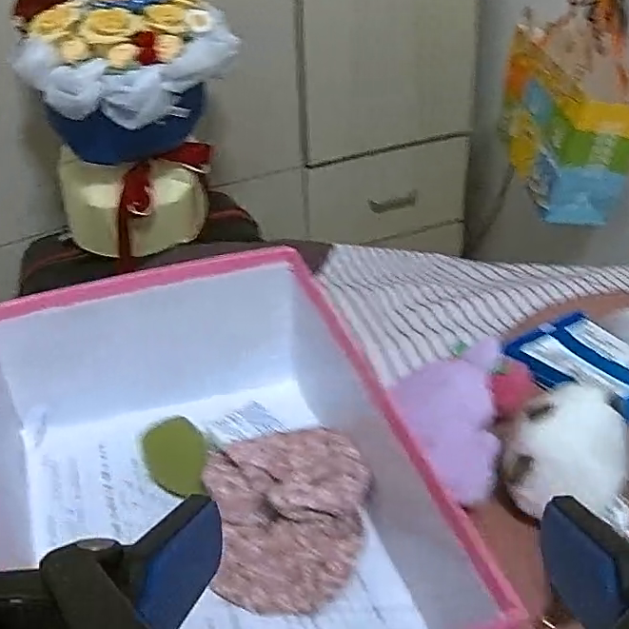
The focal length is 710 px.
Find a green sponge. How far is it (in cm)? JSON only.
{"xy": [173, 448], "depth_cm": 41.3}
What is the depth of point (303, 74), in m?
1.102
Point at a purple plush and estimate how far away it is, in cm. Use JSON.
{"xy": [442, 402], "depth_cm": 43.7}
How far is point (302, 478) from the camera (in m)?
0.379
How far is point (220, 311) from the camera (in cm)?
45.6
